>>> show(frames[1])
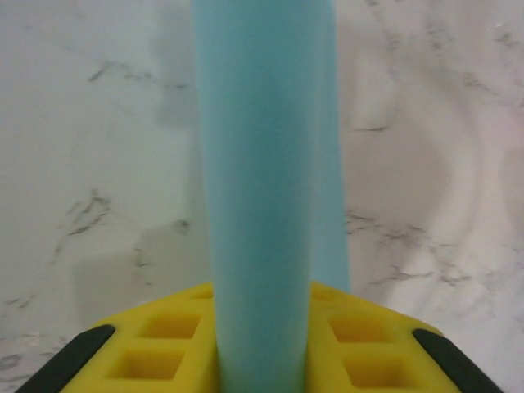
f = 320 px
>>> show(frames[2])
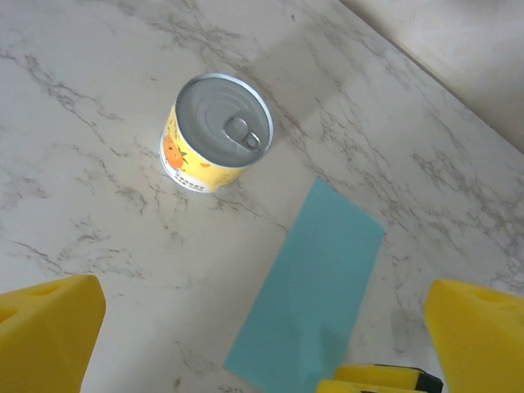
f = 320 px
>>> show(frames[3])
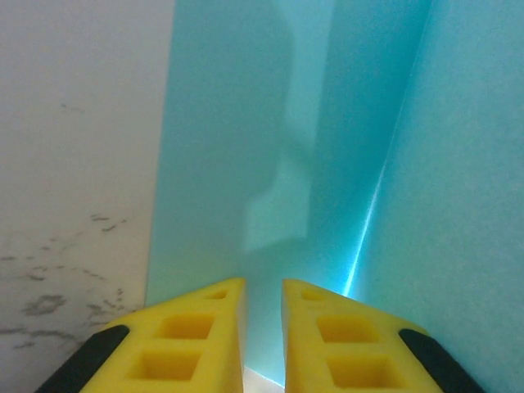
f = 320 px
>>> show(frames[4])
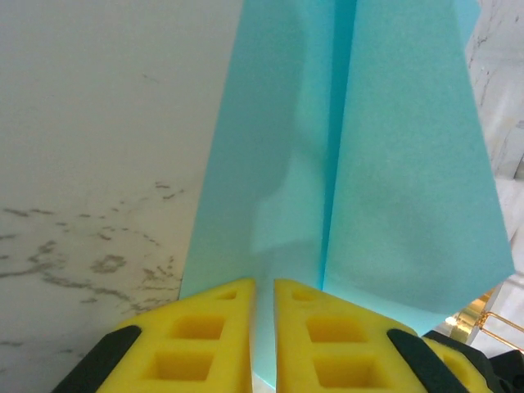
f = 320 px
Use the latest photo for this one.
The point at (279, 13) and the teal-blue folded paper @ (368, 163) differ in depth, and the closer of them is the point at (279, 13).
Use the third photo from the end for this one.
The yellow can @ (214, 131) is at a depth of 22.4 centimeters.
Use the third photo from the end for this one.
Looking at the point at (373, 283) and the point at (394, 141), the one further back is the point at (394, 141).
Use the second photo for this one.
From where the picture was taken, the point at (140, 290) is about 22.9 centimeters away.
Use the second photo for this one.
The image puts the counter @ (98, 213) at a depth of 23.1 centimeters.
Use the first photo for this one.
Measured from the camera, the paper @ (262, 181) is 4.2 centimeters away.
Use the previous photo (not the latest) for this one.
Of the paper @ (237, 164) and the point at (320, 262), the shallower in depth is the paper @ (237, 164).
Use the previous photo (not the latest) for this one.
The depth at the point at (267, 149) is 7.9 centimeters.
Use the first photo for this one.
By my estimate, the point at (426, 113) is 14.1 centimeters from the camera.
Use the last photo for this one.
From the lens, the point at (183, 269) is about 7.2 centimeters away.
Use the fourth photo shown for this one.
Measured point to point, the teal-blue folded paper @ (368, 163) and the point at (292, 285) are 4.2 centimeters apart.
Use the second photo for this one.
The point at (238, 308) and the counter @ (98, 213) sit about 13.0 centimeters from each other.
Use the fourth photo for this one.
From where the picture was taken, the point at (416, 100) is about 8.3 centimeters away.
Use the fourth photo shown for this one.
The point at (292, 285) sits 8.3 centimeters from the camera.
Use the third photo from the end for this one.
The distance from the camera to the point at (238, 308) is 25.8 centimeters.
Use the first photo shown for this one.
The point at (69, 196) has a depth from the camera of 8.3 centimeters.
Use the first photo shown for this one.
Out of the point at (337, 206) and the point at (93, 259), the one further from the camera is the point at (337, 206).
